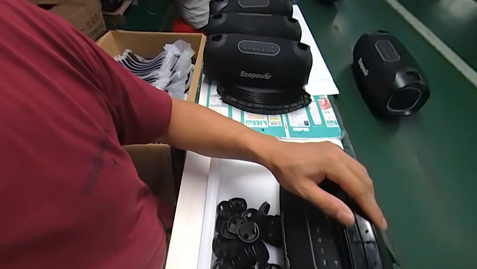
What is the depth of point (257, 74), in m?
0.532
